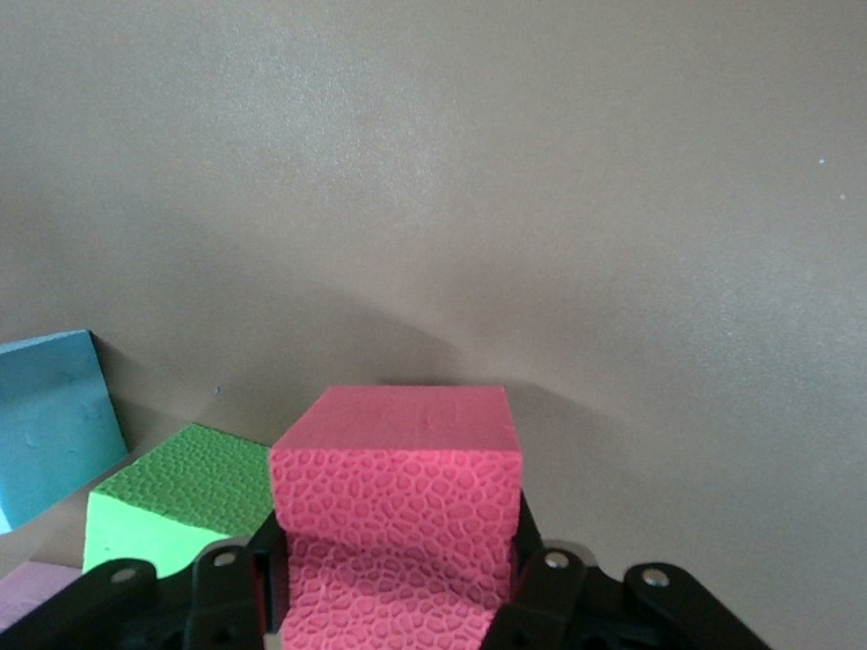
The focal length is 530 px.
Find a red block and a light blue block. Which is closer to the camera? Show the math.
Red block: at (397, 501), depth ~ 12.7 cm
Light blue block: at (48, 421), depth ~ 19.8 cm
Compare the depths: 12.7 < 19.8
Closer to the camera: red block
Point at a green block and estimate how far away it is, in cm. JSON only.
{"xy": [176, 493], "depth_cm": 18.3}
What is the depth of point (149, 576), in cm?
10.7
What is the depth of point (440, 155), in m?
0.192
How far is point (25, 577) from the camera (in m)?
0.244
